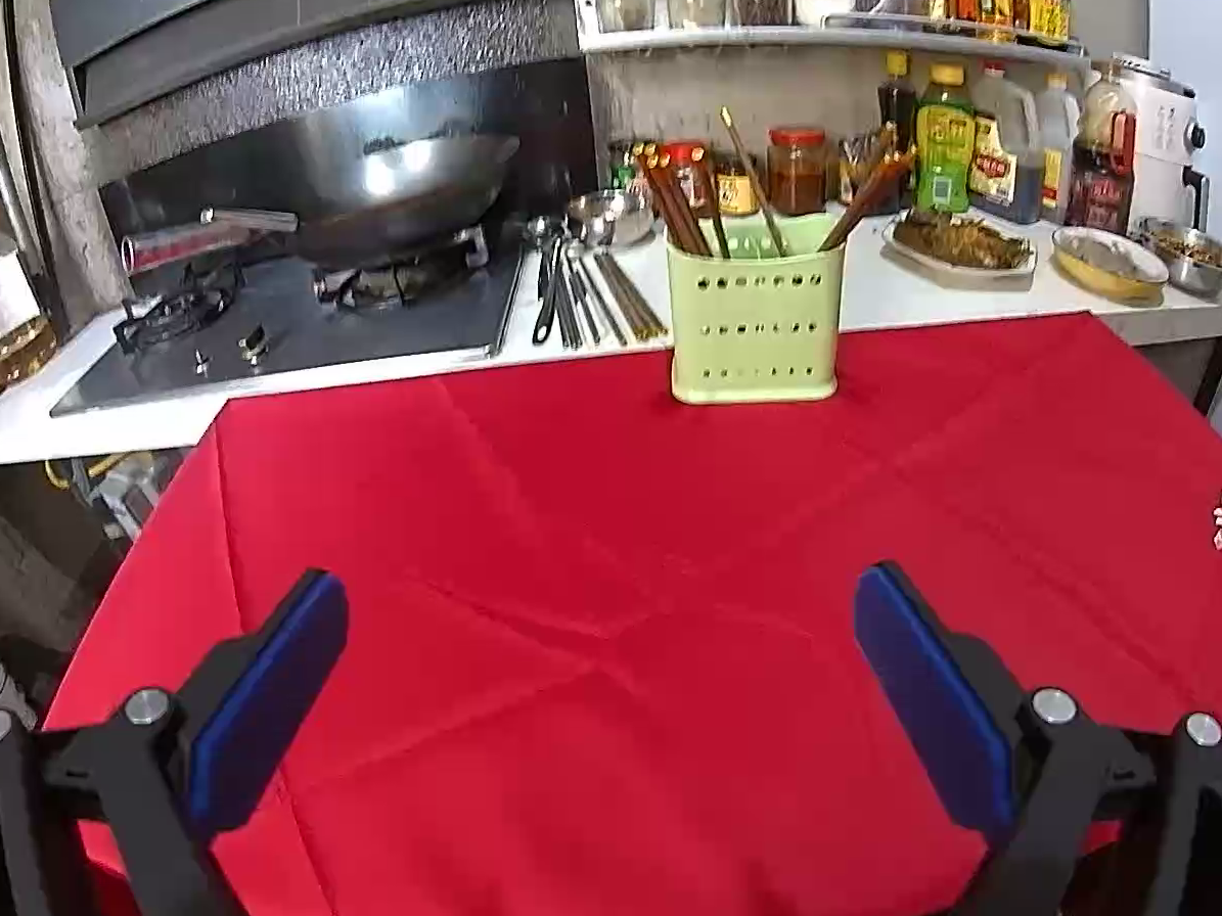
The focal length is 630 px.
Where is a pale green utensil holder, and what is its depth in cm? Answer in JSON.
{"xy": [756, 328], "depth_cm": 48.5}
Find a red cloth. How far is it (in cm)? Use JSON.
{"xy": [602, 725], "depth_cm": 30.1}
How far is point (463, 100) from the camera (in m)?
0.862
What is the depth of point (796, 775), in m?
0.262
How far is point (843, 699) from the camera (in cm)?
29.2
